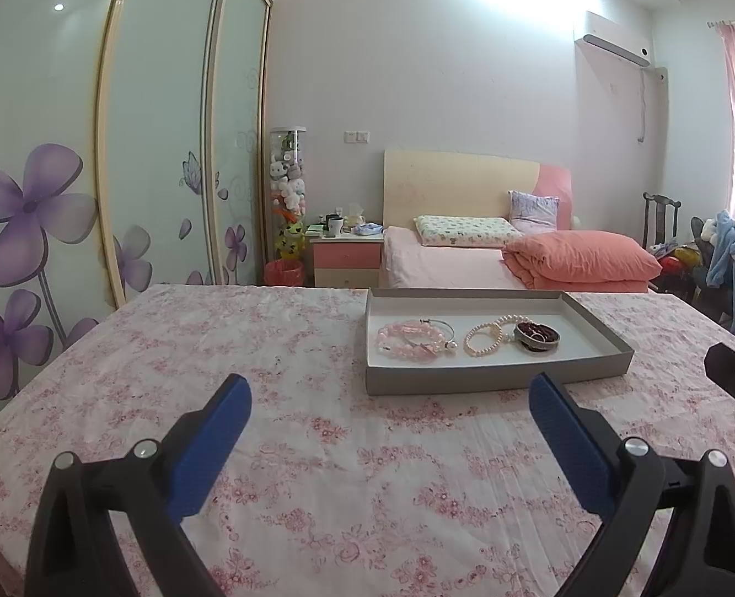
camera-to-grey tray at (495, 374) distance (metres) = 0.32
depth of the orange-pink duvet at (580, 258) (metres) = 1.22
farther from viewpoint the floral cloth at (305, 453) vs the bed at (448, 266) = bed
